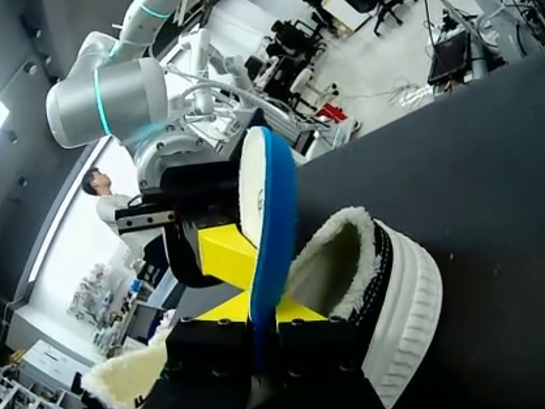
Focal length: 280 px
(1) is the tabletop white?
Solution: no, it's dark grey
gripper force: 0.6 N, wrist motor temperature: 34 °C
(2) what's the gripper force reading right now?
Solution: 0.6 N
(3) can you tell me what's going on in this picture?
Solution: a gripper with yellow fingers is holding a blue and white insole next to a fleece-lined shoe on a dark table, with a robot arm and a person in a lab behind.
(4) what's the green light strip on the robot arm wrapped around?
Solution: the strip is cyan, not green, and it's around the arm's grey-white casing
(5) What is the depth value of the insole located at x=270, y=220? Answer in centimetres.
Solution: About 9.2 cm
